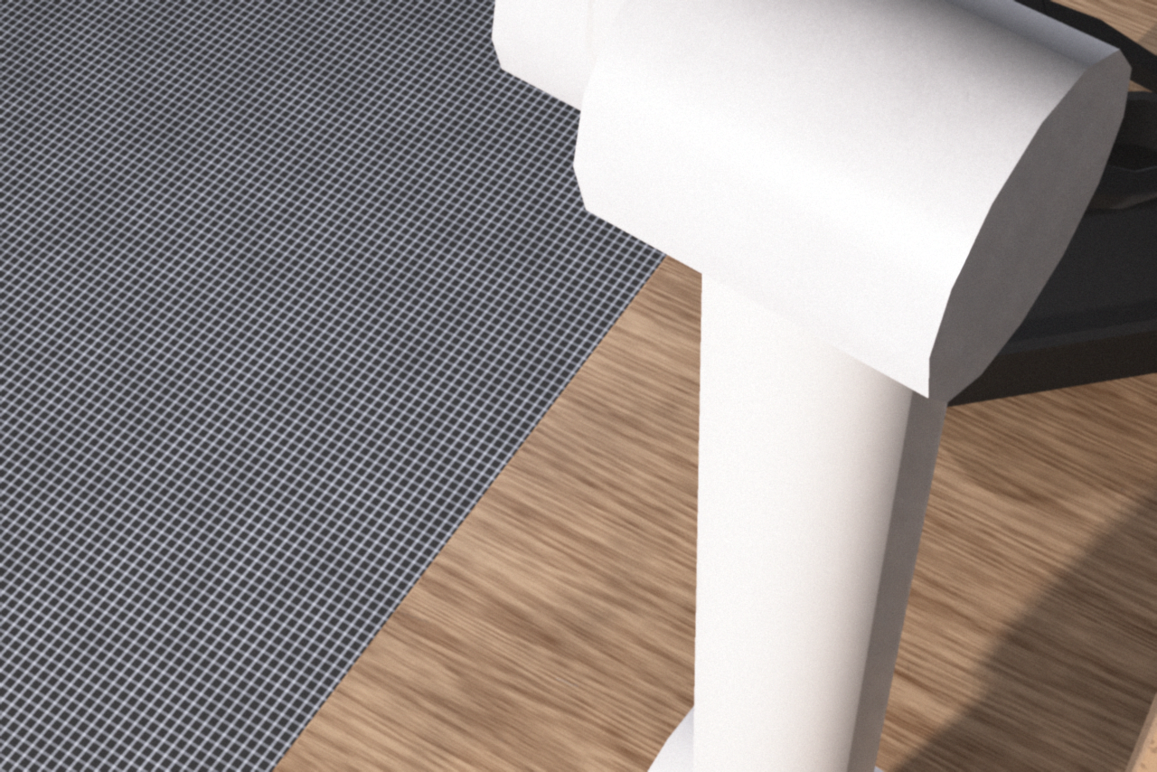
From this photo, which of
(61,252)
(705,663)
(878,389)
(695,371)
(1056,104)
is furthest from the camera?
(61,252)

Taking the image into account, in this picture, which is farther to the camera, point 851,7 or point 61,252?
point 61,252

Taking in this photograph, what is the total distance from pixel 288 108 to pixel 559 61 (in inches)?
74.11

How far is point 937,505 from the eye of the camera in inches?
40.26

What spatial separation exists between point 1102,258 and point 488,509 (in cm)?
37.9

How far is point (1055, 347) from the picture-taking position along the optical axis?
3.395ft

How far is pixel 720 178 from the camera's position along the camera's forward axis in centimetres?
40.2

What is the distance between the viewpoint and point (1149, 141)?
1.16 m

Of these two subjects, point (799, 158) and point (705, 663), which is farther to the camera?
point (705, 663)

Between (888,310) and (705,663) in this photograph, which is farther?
(705,663)

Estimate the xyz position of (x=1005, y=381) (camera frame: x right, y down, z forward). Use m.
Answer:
(0.226, -0.002, 1.051)

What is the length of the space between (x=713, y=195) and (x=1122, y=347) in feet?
2.27

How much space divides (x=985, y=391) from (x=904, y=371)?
66.6 cm

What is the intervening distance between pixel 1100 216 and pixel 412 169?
1403 mm

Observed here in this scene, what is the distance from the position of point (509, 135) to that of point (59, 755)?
94.6 centimetres

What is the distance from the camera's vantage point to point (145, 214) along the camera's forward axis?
2396 mm

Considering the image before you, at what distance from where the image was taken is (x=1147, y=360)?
1.06 meters

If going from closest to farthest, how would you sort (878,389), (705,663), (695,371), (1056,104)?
1. (1056,104)
2. (878,389)
3. (705,663)
4. (695,371)

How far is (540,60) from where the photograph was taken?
67.4 centimetres

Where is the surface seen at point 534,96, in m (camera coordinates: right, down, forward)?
(-0.055, -0.366, 2.508)

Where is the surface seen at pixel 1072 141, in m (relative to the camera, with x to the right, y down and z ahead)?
(0.101, -0.050, 0.404)

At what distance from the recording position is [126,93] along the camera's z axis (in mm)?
2520

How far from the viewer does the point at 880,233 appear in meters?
0.39
